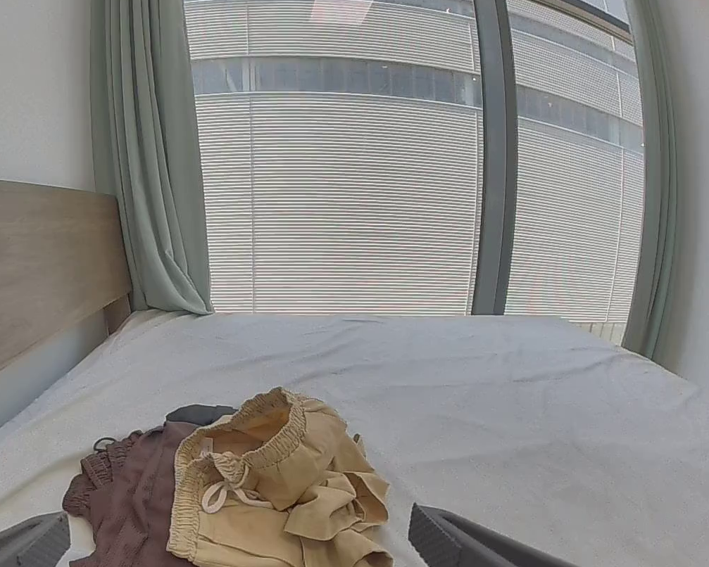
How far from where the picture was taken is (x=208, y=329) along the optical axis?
44.73 inches

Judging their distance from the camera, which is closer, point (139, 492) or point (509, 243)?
point (139, 492)

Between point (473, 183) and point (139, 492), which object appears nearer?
point (139, 492)

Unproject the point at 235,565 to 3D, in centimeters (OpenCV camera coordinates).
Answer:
(-10.0, 28.0, 28.2)

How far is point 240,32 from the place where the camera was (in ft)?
4.464

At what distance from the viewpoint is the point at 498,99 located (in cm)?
162.4

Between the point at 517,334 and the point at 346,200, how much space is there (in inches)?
34.01

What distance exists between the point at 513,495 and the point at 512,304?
138.5cm

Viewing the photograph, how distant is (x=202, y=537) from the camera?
0.293m

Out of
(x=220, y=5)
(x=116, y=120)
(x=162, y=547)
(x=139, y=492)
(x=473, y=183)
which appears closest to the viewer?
(x=162, y=547)

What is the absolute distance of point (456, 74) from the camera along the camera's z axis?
1.673 metres

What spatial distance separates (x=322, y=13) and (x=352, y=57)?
0.785 feet

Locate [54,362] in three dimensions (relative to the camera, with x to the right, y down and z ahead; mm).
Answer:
(-751, 190, 700)

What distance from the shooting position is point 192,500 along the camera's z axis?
0.327m

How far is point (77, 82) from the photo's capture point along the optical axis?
0.932m

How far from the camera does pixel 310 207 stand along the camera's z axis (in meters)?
1.537

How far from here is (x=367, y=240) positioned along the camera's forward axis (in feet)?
5.367

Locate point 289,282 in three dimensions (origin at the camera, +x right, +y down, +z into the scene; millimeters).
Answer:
(-274, -8, 1550)

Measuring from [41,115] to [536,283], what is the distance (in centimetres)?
207.7

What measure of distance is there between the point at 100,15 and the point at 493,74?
166.7 centimetres

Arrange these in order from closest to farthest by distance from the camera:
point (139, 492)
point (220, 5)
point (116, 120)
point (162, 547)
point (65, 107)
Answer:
point (162, 547), point (139, 492), point (65, 107), point (116, 120), point (220, 5)

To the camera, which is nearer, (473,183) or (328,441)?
(328,441)

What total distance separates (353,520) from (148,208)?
122.0cm
